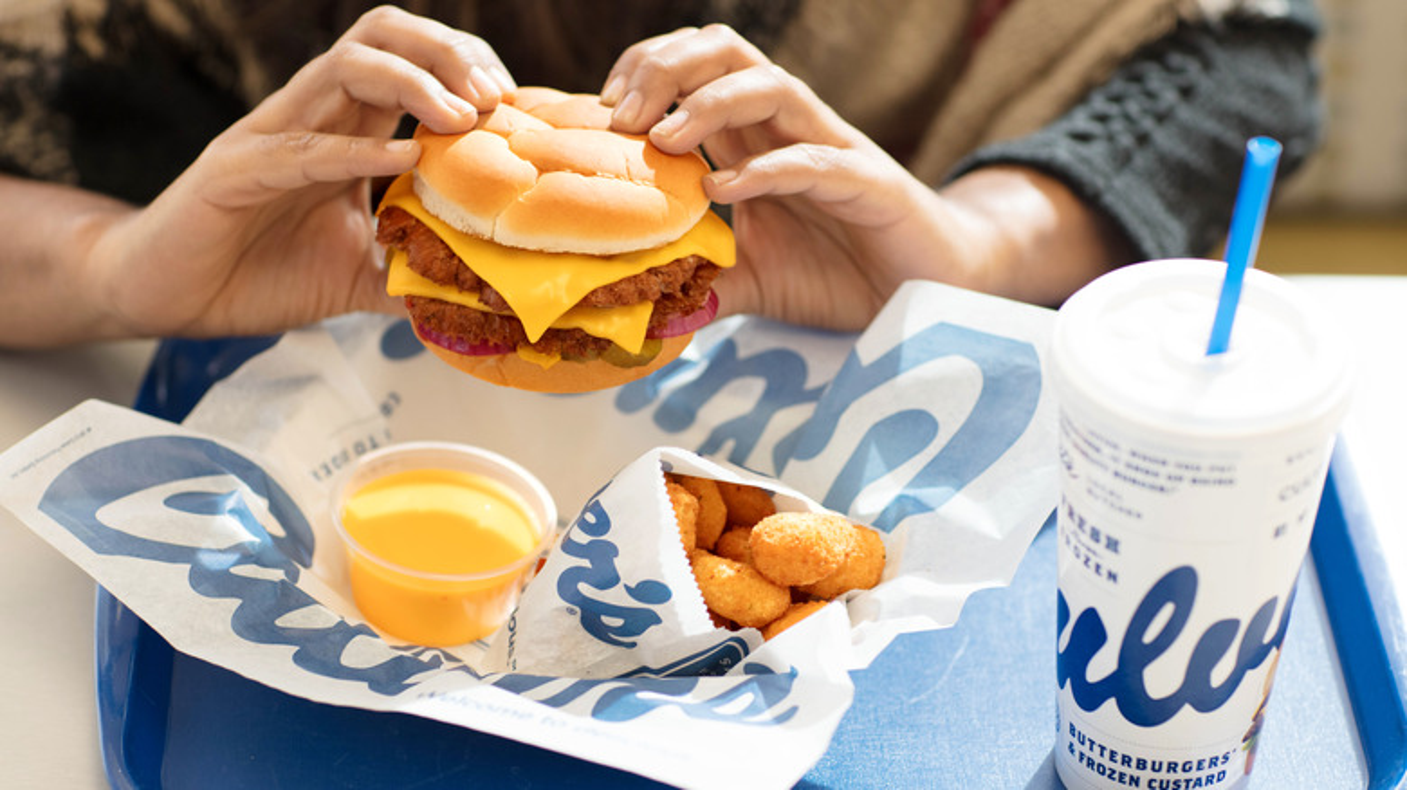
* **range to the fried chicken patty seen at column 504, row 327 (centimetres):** 72.6
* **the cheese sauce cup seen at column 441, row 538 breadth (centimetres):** 7.5
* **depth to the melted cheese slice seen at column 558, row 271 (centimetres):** 69.9
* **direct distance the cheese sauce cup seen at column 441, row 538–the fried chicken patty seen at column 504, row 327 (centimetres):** 7.9
